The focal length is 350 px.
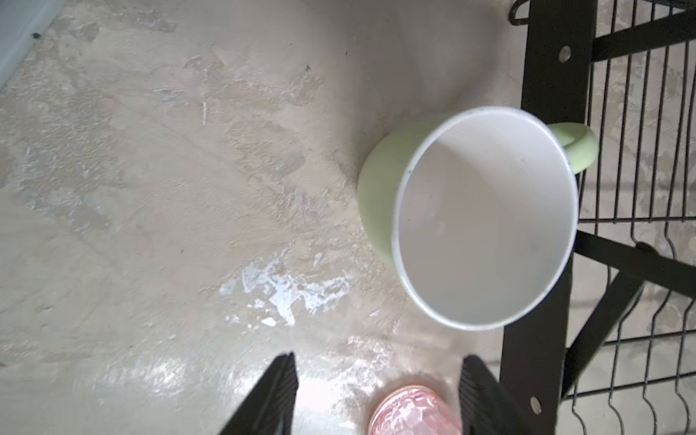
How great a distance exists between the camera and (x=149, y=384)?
0.222 meters

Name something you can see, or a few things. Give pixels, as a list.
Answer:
- pale green mug (480, 221)

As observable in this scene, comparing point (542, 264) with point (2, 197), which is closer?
point (542, 264)

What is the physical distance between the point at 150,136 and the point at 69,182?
44 mm

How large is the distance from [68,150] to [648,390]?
0.454 metres

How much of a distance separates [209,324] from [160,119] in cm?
11.4

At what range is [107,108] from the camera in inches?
7.45

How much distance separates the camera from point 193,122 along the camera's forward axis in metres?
0.198

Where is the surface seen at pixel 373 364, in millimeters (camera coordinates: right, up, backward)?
(18, -93, -248)

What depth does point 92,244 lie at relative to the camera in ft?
0.660

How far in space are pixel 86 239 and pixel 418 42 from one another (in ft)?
0.711

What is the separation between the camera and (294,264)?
0.736ft

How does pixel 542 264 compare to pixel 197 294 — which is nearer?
pixel 542 264

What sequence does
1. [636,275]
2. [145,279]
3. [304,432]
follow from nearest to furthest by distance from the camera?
1. [636,275]
2. [145,279]
3. [304,432]

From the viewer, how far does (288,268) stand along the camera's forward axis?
0.224 metres

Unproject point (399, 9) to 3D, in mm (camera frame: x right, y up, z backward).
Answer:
(33, 124, -206)

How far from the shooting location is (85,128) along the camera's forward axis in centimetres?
18.9

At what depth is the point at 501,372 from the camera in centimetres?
24.0
